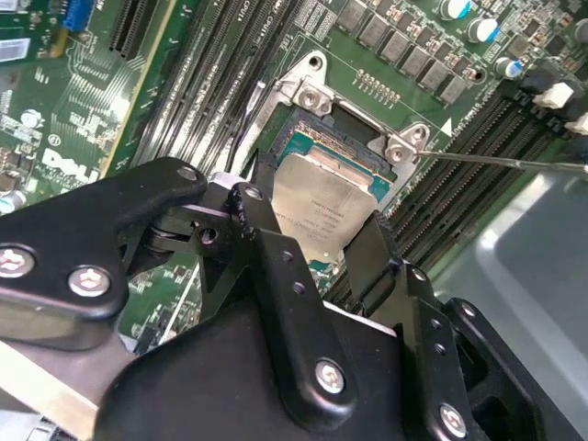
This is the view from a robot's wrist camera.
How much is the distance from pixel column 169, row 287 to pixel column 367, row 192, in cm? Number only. 12.6
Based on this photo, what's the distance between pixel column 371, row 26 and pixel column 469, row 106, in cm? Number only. 5.8
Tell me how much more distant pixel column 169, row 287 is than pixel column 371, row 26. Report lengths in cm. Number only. 6.9
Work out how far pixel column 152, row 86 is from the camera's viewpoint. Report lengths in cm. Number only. 13.5
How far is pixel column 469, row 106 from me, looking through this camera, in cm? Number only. 15.9
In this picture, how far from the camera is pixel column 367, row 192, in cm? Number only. 14.5
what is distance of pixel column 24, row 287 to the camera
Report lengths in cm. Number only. 5.6
